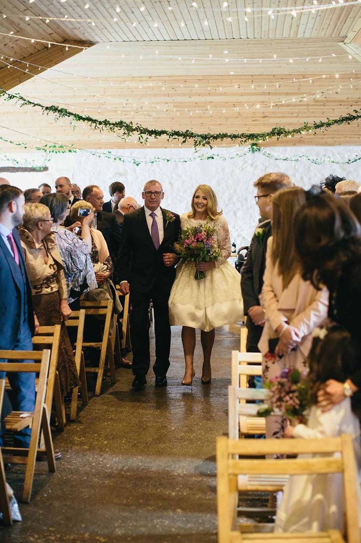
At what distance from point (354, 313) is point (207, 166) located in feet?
46.9

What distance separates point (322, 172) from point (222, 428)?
11.9m

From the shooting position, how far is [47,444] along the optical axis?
4.05 meters

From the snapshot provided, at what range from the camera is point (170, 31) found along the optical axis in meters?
11.7

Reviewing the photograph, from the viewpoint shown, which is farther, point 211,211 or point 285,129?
point 285,129

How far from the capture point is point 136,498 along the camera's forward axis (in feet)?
12.2

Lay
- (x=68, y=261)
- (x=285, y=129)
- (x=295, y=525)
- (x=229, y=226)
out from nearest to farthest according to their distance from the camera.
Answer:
(x=295, y=525) < (x=68, y=261) < (x=285, y=129) < (x=229, y=226)

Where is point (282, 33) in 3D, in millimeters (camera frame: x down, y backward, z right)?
(-4384, -11953, 1879)

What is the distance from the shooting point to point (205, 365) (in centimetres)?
638

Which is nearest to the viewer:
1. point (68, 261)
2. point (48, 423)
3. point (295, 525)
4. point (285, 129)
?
point (295, 525)

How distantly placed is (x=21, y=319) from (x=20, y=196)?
792mm

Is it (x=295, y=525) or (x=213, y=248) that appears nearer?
(x=295, y=525)

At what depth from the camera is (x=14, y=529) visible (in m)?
3.28

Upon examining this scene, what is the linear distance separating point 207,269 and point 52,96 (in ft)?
29.7

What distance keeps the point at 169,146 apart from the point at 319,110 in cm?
382

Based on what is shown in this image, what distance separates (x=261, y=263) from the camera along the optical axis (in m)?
4.23

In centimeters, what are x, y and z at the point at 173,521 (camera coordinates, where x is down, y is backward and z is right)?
(131, -340, -4)

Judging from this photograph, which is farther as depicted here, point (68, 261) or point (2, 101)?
point (2, 101)

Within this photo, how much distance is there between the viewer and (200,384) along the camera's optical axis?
6.42m

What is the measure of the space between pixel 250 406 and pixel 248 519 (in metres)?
0.60

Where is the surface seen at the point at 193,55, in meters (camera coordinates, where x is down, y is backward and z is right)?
(-4.29, -12.93, 0.27)

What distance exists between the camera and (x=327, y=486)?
2186 mm

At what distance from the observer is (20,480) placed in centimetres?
396
